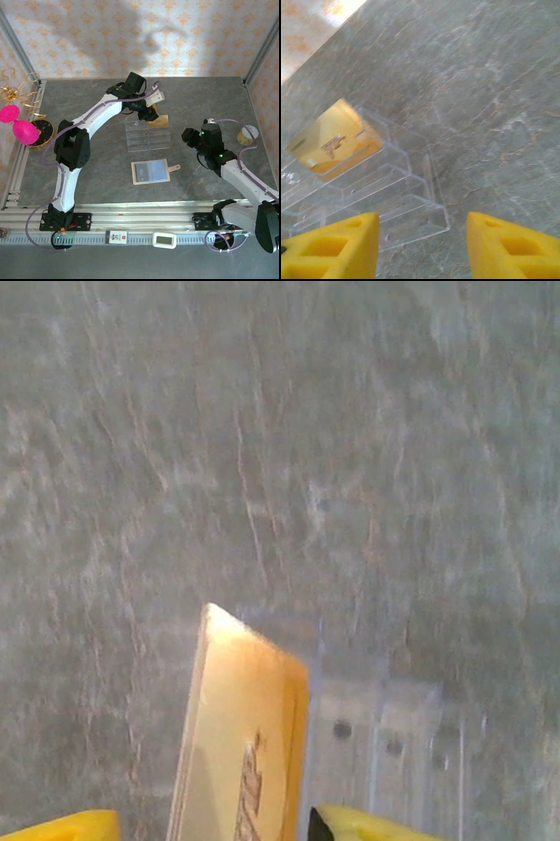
finger-to-gold card near (234,713) gap: 1.9 inches.
